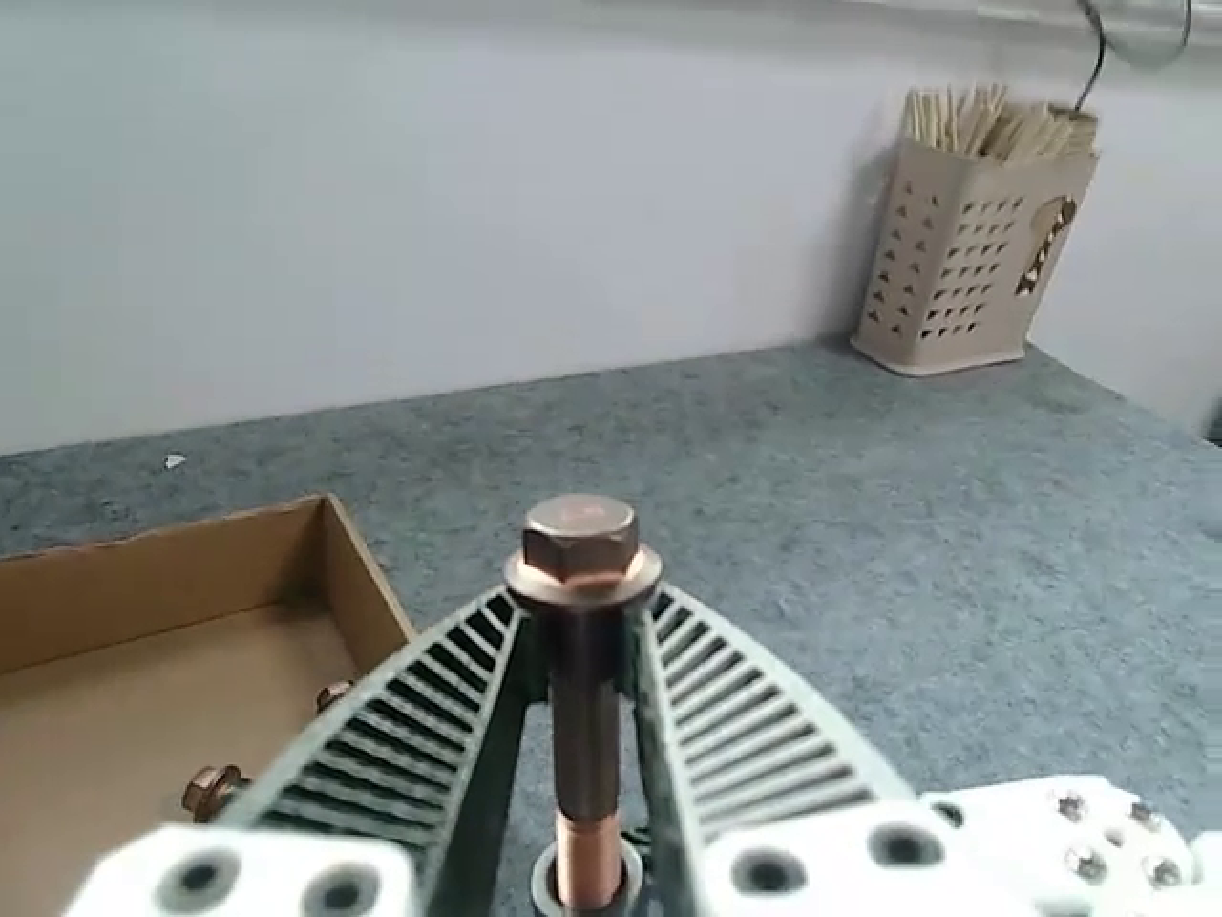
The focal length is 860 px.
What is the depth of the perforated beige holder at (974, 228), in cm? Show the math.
Real span ≈ 16.0 cm
Opposite edges: (945, 371), (996, 164)
Span in the image = √((996 − 945)² + (371 − 164)²) = 213 px
Depth = focal length × real span / span in the image = 860 × 16.0 / 213 = 64.6 cm
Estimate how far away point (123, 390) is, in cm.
45.1
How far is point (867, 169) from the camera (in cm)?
62.7
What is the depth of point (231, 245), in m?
0.44
